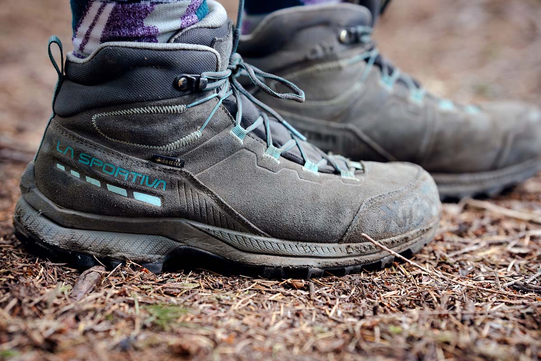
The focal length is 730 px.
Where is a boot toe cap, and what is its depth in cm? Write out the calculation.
Location: (397, 204)
Endpoints: (346, 240), (432, 179)
Size in the image = √((432 - 346)² + (240 - 179)²) = 105 px
Physical size ≈ 7.4 cm
Distance = focal length × physical size / size in the image = 730 × 7.4 / 105 = 51.4 cm
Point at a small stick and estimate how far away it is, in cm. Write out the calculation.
Location: (437, 274)
Endpoints: (360, 235), (524, 296)
Size in the image = √((524 - 360)² + (296 - 235)²) = 175 px
Physical size ≈ 11.7 cm
Distance = focal length × physical size / size in the image = 730 × 11.7 / 175 = 48.8 cm
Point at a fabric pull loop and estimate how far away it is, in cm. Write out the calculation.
Location: (56, 65)
Endpoints: (53, 112), (55, 35)
Size in the image = √((55 - 53)² + (112 - 35)²) = 77 px
Physical size ≈ 4.9 cm
Distance = focal length × physical size / size in the image = 730 × 4.9 / 77 = 46.5 cm
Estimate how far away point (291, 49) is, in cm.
59.9
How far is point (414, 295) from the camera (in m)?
0.465
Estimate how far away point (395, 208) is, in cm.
50.2
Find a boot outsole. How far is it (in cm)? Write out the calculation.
Location: (169, 252)
Endpoints: (16, 236), (419, 249)
Size in the image = √((419 - 16)² + (249 - 236)²) = 403 px
Physical size ≈ 26.4 cm
Distance = focal length × physical size / size in the image = 730 × 26.4 / 403 = 47.8 cm
